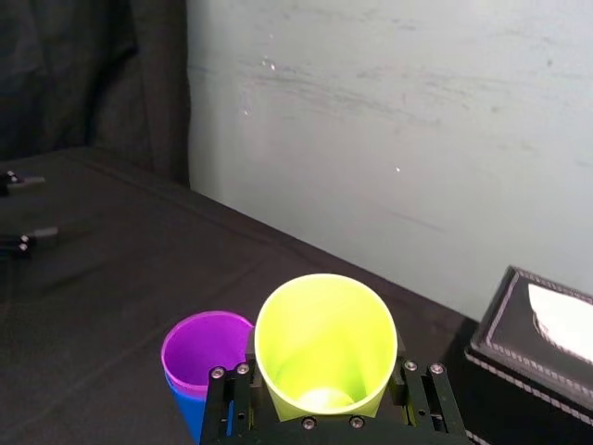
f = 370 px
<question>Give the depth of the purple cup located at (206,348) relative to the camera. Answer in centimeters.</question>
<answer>Approximately 27.5 cm.</answer>
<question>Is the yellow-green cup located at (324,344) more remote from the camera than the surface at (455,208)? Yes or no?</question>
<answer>No.</answer>
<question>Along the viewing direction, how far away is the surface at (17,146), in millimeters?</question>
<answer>Approximately 709 mm.</answer>
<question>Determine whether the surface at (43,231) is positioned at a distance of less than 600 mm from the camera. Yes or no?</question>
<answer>Yes.</answer>
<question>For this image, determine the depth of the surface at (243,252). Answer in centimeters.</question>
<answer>Approximately 49.4 cm.</answer>
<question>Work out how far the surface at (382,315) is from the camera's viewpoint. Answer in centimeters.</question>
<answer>Approximately 16.1 cm.</answer>
